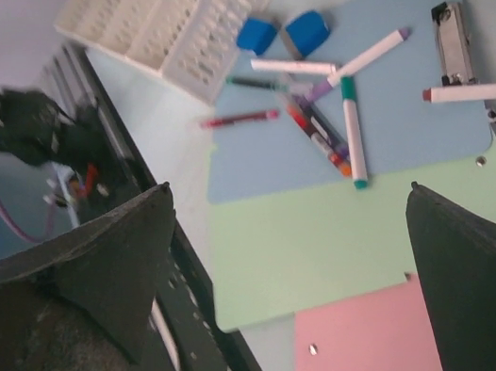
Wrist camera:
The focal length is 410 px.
If the gripper swept sideways toward the metal clip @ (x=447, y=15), which of its sides, left or right, would the gripper reach first, as seen from the camera? Left
If the photo were flipped horizontally, which side would the metal clip be on, right or left? Left
